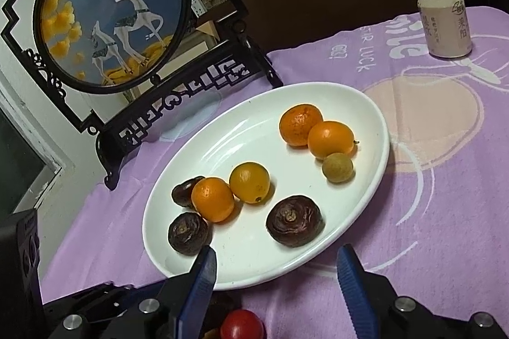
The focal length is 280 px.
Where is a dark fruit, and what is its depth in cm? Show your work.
Location: (294, 223)
Edges: (276, 240), (313, 202)
Apparent size = sqrt((313 - 276)^2 + (240 - 202)^2) = 53 px
Physical size: about 3.8 cm
Distance = focal length * physical size / apparent size = 280 * 3.8 / 53 = 20.1 cm
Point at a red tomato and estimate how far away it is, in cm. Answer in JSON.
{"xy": [241, 331], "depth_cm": 15.5}
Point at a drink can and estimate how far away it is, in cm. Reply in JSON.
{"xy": [442, 9], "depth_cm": 24.2}
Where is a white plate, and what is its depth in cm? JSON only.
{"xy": [246, 132], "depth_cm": 34.7}
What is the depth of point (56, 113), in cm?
102.5
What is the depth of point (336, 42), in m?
0.466
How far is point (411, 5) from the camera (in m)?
0.790
